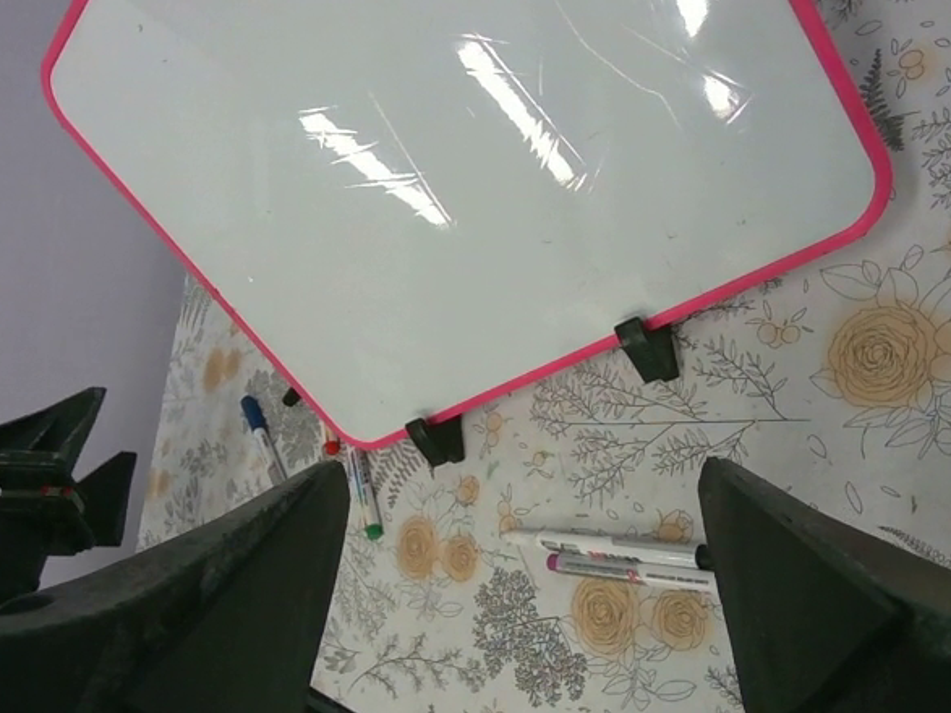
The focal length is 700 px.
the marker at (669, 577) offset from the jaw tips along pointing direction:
52 mm
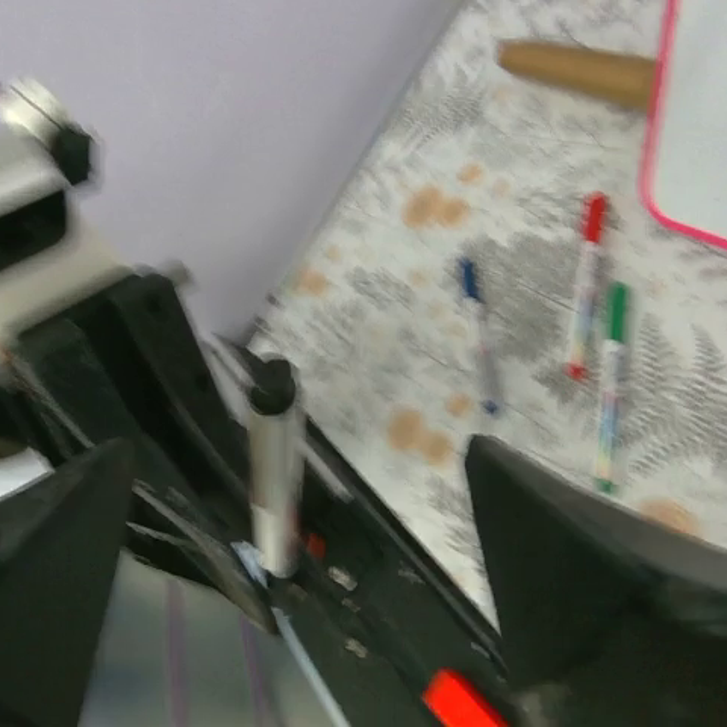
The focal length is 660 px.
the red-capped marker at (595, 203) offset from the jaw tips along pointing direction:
315 mm
